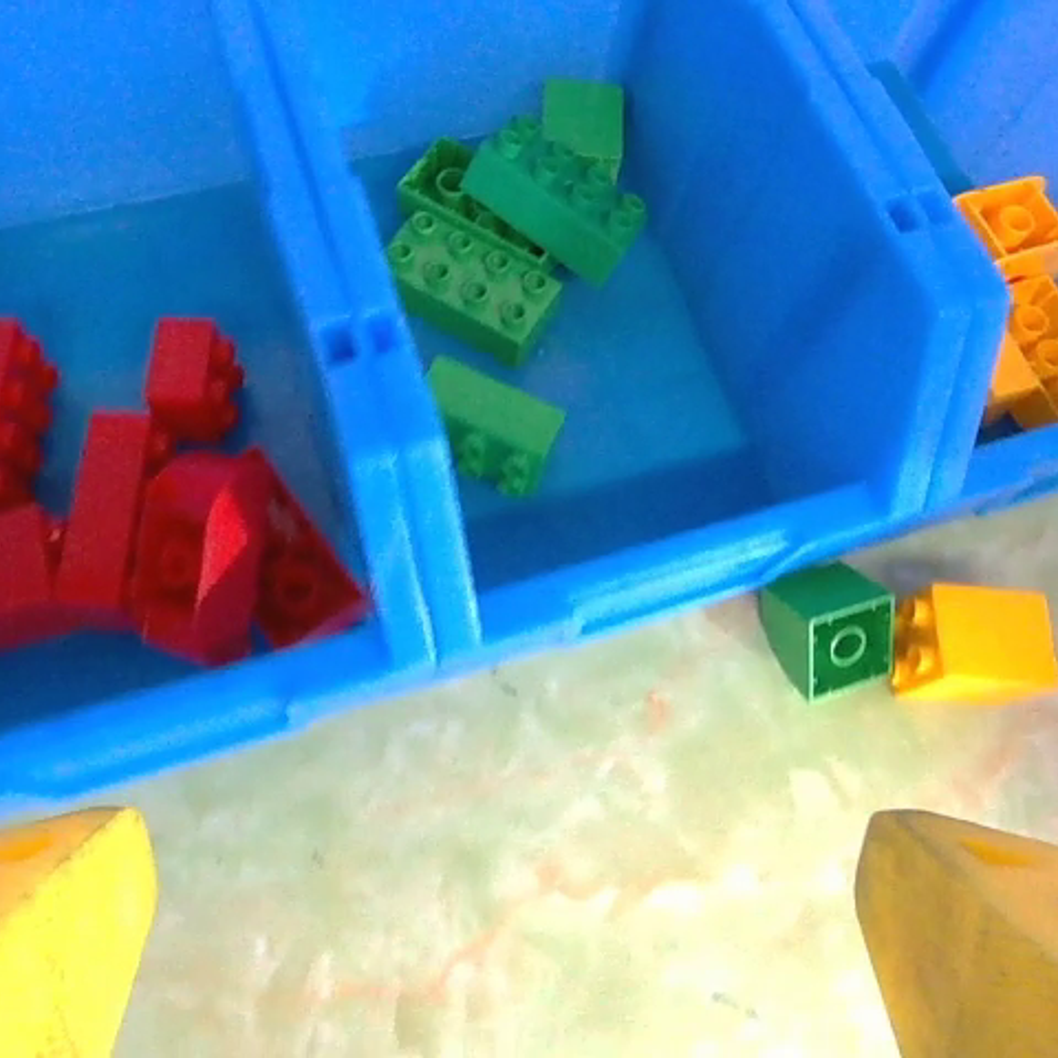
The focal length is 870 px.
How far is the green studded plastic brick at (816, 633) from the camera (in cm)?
27.9
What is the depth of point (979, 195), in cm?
32.7
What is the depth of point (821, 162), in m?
0.246
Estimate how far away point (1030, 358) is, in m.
0.327
